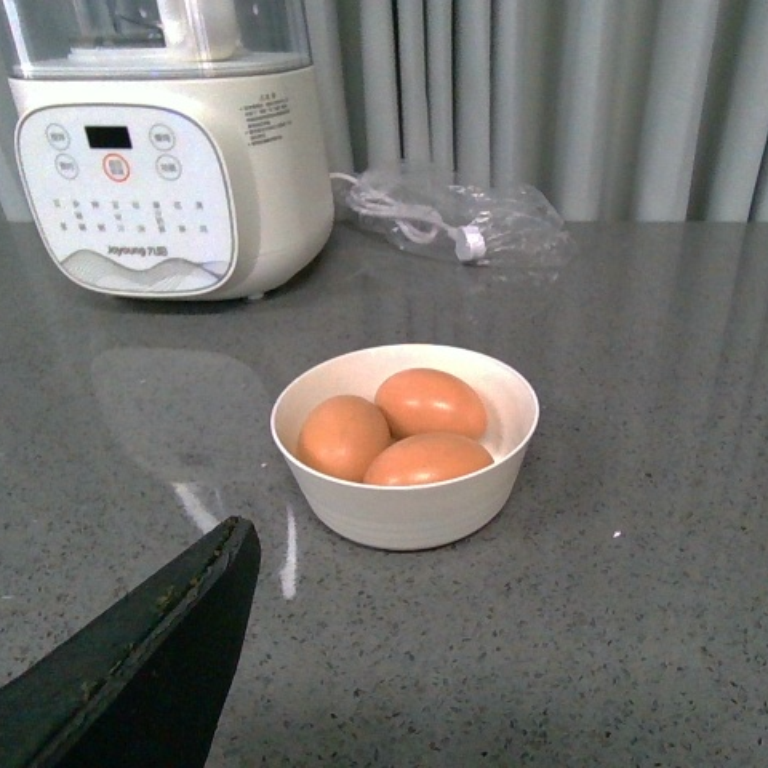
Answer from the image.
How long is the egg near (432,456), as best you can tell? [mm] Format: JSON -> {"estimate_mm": 50}
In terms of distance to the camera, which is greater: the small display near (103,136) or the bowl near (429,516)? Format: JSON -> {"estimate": "small display"}
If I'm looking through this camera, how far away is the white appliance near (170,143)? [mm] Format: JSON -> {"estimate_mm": 417}
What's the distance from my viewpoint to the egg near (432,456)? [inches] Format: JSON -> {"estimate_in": 10.2}
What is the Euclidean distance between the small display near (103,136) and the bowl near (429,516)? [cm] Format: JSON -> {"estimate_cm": 35.3}
